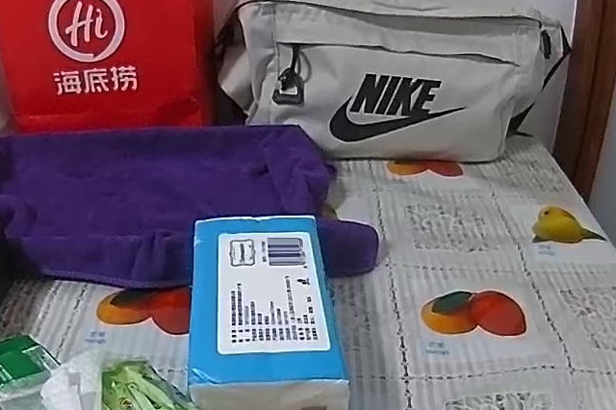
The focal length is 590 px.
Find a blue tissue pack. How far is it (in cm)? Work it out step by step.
Pixel: (265, 350)
Edge pixels: (189, 330), (336, 324)
Apparent span = √((336 - 189)² + (330 - 324)²) = 147 px
Real span ≈ 8.6 cm
Distance = focal length × real span / apparent span = 590 × 8.6 / 147 = 34.5 cm
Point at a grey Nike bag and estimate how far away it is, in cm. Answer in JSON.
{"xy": [382, 72], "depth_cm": 57.4}
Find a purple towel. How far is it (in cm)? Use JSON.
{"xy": [104, 207], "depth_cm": 55.6}
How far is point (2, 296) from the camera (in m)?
0.451
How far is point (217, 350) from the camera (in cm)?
33.1
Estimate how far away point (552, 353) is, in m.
0.388
